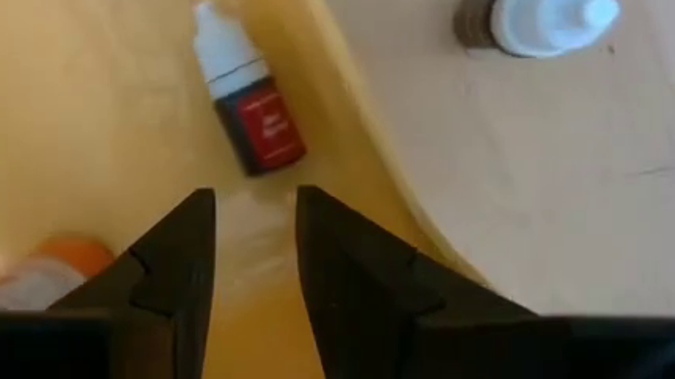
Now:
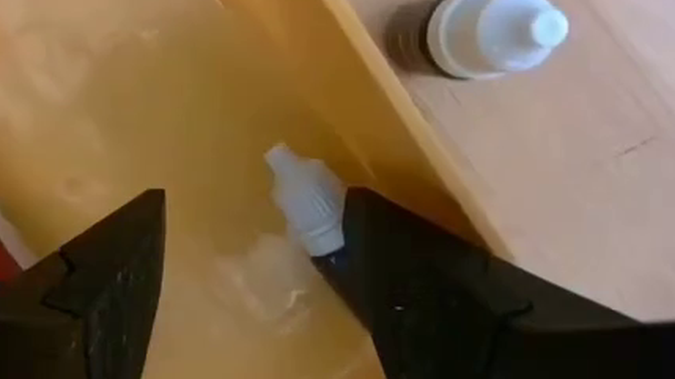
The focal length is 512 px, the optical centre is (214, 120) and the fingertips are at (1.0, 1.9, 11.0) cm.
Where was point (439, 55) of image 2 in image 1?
[499, 33]
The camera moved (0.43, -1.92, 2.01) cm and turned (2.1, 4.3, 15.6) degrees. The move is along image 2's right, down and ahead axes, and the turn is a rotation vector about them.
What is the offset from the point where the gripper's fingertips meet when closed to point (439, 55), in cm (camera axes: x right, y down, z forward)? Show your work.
In image 1: (499, 33)
Lens distortion: small
Corrected for the turn = (499, 33) rotated by (-2.1, -4.3, -15.6) degrees = (420, -10)
Shift in y = -10 - 55 = -65 px
Pixels from centre = -10 - 120 = -130 px
Depth = (focal length * move down - pixels from centre * move ahead) / shift = (512 * (-1.92) - (-130) * 2.01) / (-65) = (-983.04 - (-261.3)) / (-65) = -721.74 / (-65) = 11.1 cm
Right of the camera = (x - centre x) * depth / focal length = (439 - 214) * 11.1 / 512 = 4.9 cm
Down from the camera = (y - centre y) * depth / focal length = (55 - 120) * 11.1 / 512 = -1.4 cm
From the fingertips = (right, down, depth) - fingertips = (4.9, -1.4, 11.1) - (1.0, 1.9, 11.0) = (3.9, -3.3, 0.1) cm
If I closed now, would that point be between the fingertips? no
